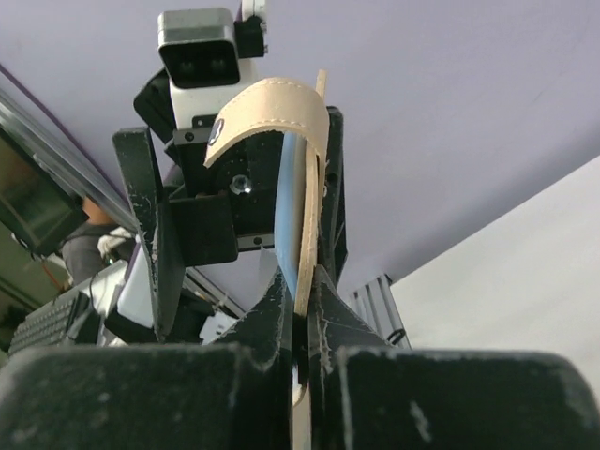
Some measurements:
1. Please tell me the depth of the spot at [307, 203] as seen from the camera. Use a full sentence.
The camera is separated from the spot at [307, 203] by 115 mm.
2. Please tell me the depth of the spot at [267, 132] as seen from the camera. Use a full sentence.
The camera is separated from the spot at [267, 132] by 252 mm.
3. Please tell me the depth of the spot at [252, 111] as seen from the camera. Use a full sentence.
The camera is separated from the spot at [252, 111] by 115 mm.
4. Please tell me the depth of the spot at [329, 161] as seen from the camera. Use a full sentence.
The camera is separated from the spot at [329, 161] by 243 mm.
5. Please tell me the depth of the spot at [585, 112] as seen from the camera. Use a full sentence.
The camera is separated from the spot at [585, 112] by 689 mm.
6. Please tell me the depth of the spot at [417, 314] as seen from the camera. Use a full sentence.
The camera is separated from the spot at [417, 314] by 705 mm.
